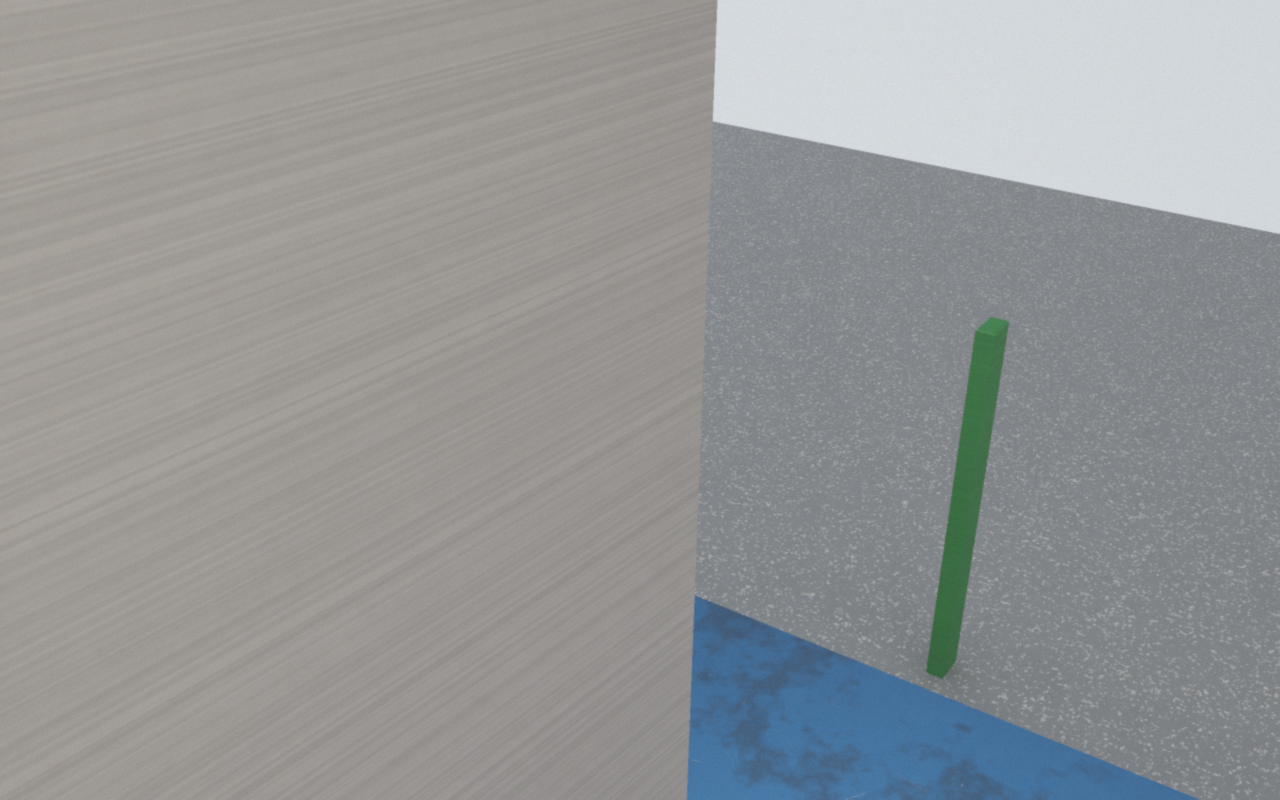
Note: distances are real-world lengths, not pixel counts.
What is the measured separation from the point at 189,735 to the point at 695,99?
17.4 centimetres

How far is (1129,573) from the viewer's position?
2.610 meters

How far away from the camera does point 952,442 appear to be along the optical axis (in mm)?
3058

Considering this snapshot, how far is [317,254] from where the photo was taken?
0.235 meters

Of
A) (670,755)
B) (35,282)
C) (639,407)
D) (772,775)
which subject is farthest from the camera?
(772,775)

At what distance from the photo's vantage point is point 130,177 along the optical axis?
20.2cm

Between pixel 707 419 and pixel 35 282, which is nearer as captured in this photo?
pixel 35 282

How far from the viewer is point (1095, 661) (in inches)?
93.34

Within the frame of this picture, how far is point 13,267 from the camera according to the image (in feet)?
0.631

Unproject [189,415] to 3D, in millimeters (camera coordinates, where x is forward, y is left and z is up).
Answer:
(224, 76, -3)

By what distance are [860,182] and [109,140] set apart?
461.4 cm

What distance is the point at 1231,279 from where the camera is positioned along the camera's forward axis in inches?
154.91

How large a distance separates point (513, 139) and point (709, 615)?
0.774 meters

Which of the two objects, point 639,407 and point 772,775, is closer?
point 639,407

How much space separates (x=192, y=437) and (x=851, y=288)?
3.695 metres

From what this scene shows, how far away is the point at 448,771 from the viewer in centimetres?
31.4

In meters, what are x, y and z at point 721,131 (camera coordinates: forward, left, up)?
(5.194, -0.319, 1.051)

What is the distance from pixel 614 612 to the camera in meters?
0.350

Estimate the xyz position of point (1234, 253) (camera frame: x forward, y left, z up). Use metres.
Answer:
(4.119, -1.846, 0.455)

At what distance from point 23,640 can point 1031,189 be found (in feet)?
15.474

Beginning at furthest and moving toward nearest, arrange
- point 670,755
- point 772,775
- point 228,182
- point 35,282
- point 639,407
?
point 772,775 → point 670,755 → point 639,407 → point 228,182 → point 35,282

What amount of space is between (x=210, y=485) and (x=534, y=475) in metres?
0.088
